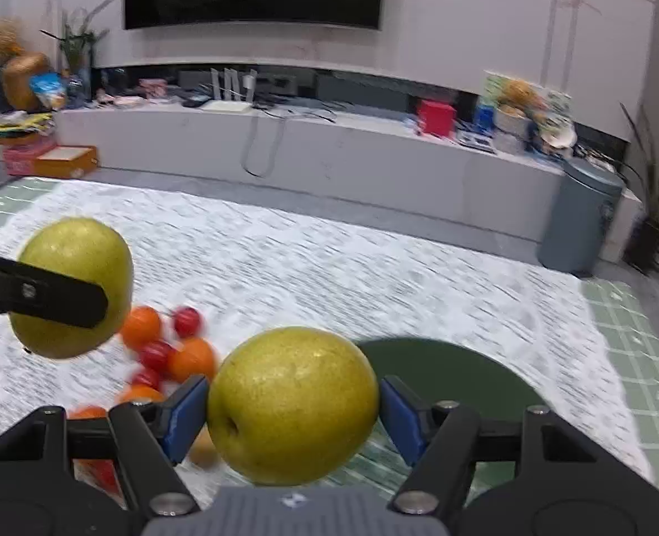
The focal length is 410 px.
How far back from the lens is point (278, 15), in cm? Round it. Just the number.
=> 149
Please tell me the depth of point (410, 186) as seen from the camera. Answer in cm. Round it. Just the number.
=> 159
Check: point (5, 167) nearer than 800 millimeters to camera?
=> No.
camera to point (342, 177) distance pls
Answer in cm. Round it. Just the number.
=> 164
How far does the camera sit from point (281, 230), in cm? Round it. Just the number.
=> 58
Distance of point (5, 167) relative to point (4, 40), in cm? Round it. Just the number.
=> 80
